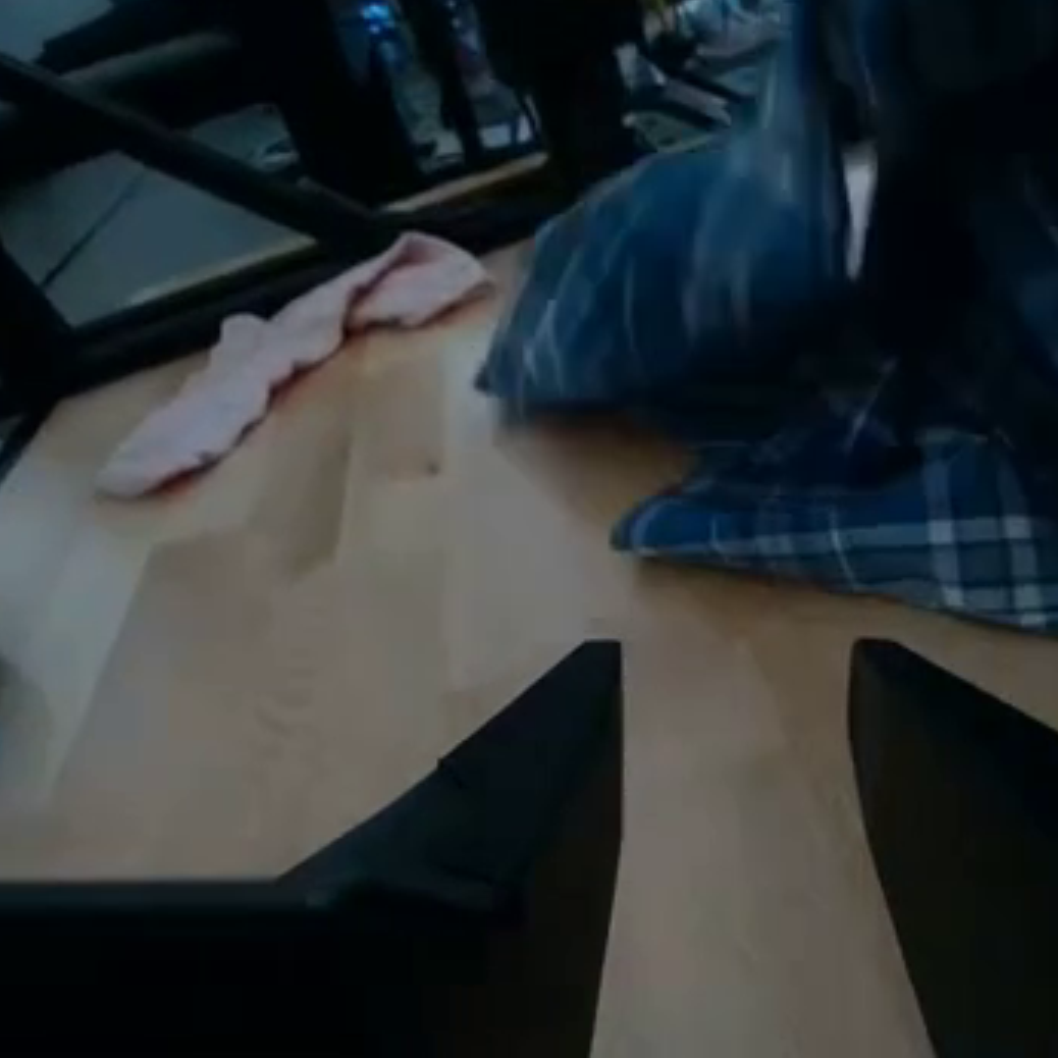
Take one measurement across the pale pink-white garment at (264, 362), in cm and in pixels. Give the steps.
Real size: about 21.2 cm
Endpoints: (105, 465), (448, 245)
Size in pixels = sqrt((448 - 105)^2 + (465 - 245)^2) = 407 px
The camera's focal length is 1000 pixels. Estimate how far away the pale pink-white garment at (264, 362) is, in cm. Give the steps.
Distance = focal length * real size / size in pixels = 1000 * 21.2 / 407 = 52.1 cm
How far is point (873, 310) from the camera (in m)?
0.31
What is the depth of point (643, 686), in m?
0.27
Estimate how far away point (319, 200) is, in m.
0.57
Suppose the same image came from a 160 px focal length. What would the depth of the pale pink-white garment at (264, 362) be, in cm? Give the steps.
Distance = focal length * real size / size in pixels = 160 * 21.2 / 407 = 8.3 cm
